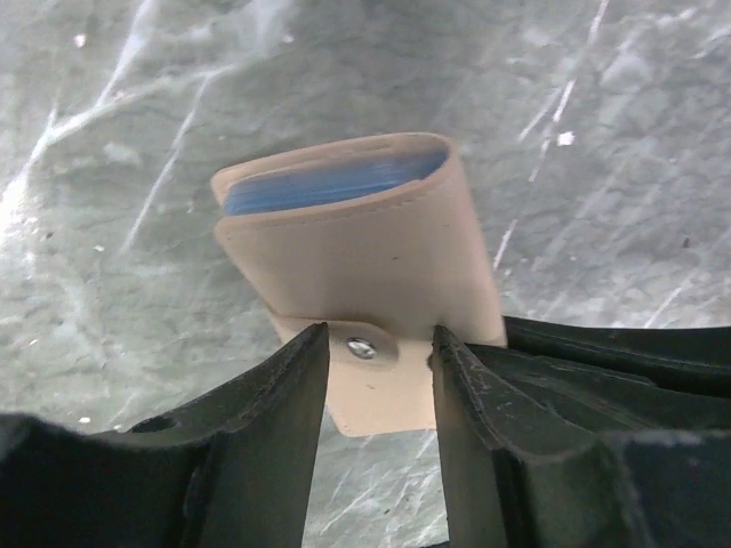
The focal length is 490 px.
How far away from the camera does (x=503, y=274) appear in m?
0.216

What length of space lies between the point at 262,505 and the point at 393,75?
13.0 centimetres

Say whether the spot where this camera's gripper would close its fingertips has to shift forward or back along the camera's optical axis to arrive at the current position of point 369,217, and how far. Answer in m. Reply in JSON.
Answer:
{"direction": "back", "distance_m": 0.028}

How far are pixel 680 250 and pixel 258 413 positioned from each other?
25.5 centimetres

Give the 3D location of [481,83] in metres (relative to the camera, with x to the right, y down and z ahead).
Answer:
(0.040, -0.066, 0.169)

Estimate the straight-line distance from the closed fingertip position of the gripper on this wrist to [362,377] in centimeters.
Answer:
2.3

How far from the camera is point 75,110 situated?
0.135 m

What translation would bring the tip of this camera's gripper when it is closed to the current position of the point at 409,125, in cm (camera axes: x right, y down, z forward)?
(1.1, -6.9, 1.8)

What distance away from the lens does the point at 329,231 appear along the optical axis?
12.6 cm

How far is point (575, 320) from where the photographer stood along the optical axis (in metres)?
0.249

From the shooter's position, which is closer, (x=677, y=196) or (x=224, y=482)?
(x=224, y=482)

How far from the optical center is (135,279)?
162 mm

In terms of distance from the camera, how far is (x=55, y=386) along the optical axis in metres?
0.171

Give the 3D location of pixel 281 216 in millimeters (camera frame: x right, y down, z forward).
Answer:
(-21, -15, 127)

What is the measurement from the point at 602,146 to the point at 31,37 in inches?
7.71

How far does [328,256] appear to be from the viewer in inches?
5.23

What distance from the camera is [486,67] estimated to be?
0.167 metres

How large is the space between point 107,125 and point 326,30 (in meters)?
0.066

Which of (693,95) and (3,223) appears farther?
(693,95)

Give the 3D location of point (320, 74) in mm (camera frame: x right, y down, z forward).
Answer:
(-13, -60, 150)

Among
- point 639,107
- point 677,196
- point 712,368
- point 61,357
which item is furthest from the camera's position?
point 677,196

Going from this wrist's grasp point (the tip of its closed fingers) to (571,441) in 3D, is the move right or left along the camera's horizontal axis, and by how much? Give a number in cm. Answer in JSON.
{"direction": "right", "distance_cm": 2.4}

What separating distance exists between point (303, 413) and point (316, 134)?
0.295ft

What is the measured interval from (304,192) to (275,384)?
2.08 inches

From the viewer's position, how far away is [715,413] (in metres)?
0.111

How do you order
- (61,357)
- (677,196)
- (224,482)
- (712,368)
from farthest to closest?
(677,196)
(61,357)
(712,368)
(224,482)

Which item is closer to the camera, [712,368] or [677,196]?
[712,368]
